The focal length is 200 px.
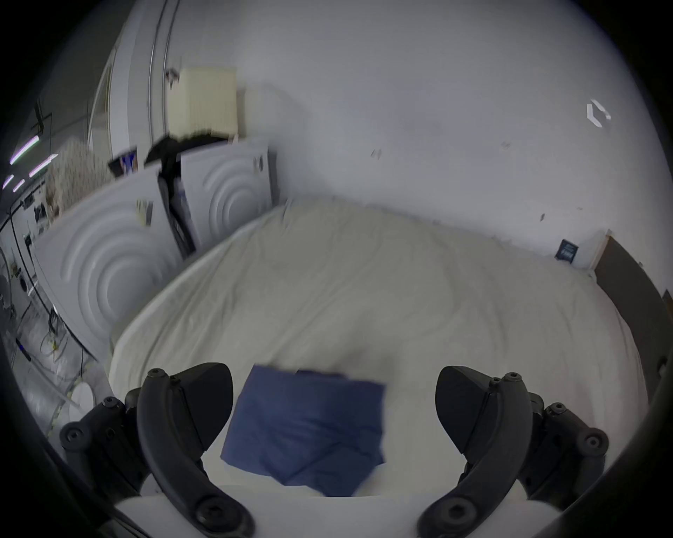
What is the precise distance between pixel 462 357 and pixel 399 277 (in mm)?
261

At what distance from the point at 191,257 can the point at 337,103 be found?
99.7 cm

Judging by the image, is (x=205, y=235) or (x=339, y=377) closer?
(x=339, y=377)

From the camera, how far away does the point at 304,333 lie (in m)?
0.376

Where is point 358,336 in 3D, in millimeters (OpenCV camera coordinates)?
(43, 131, 376)

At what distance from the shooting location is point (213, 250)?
601 millimetres

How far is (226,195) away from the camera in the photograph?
813 mm

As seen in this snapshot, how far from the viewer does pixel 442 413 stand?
0.234 feet

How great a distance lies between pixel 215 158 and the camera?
675 mm

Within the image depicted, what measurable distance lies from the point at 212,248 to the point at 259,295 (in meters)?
0.330

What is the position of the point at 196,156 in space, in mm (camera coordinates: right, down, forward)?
(-561, -455, 583)

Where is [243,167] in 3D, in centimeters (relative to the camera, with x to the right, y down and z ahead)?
(-46.9, -52.0, 85.1)

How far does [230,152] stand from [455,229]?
1107mm

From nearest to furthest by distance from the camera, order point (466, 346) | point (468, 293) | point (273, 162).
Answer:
point (466, 346) → point (468, 293) → point (273, 162)

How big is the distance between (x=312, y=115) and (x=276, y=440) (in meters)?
1.279

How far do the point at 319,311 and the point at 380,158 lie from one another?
0.862 m

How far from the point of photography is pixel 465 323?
1.277 feet

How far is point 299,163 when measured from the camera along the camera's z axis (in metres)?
1.086

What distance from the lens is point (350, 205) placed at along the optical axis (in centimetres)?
93.5

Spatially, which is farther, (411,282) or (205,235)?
(205,235)

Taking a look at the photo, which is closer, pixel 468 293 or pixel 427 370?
pixel 427 370

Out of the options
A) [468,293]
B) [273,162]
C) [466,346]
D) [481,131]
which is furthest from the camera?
[273,162]

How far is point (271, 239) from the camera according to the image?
65.8cm
